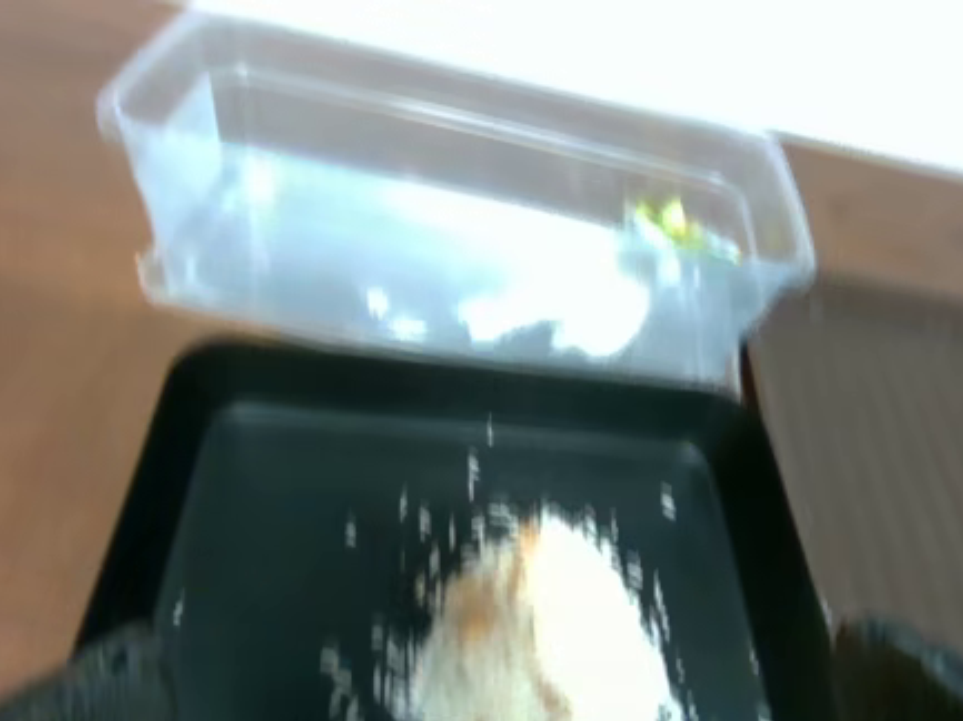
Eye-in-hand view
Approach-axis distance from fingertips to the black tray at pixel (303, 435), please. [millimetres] ~227 millimetres
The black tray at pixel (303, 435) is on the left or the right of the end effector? left
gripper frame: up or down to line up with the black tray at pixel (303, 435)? down
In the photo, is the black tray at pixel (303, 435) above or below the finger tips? above
